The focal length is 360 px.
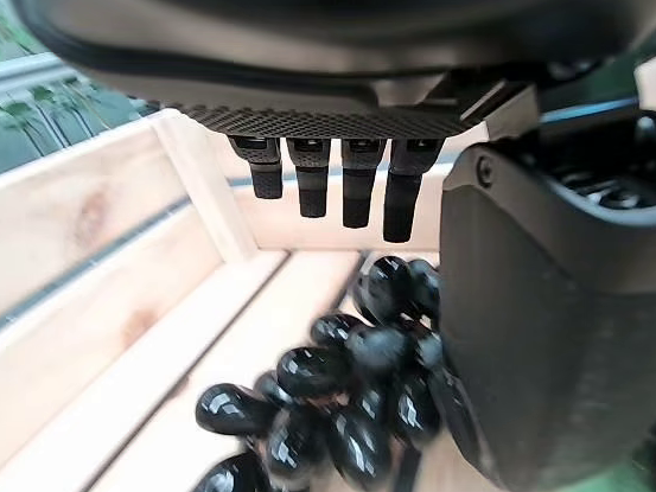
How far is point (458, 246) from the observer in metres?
0.089

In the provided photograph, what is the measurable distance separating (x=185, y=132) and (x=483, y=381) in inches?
10.57

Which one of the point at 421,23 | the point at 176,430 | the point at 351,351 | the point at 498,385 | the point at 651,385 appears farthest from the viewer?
the point at 176,430

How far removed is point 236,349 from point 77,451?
0.098 m

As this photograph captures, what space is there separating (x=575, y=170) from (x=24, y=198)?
0.271 metres

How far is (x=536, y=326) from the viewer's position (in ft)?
0.243

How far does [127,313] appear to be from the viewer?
263 millimetres

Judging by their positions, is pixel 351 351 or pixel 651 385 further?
pixel 351 351

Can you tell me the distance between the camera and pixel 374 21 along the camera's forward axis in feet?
0.148

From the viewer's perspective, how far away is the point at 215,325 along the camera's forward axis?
0.837 ft

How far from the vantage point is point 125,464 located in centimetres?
18.3

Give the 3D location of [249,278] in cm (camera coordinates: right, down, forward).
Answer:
(-6.4, 2.6, 29.3)

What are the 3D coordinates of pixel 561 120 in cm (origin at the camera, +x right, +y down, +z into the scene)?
(3.8, -2.0, 5.9)

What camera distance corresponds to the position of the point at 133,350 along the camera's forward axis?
0.850ft

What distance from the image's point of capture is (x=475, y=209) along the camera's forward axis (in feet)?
0.256

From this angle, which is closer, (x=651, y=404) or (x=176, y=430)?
(x=651, y=404)

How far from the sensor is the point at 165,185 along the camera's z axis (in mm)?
290

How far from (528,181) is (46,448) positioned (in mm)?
274

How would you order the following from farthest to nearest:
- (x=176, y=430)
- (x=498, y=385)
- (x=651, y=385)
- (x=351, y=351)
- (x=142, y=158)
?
(x=142, y=158), (x=176, y=430), (x=351, y=351), (x=498, y=385), (x=651, y=385)

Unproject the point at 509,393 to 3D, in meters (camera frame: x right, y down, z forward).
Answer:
(0.045, 0.036, 0.090)

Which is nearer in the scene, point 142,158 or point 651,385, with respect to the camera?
point 651,385

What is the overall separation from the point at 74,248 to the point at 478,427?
0.252m

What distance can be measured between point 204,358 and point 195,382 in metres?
0.017
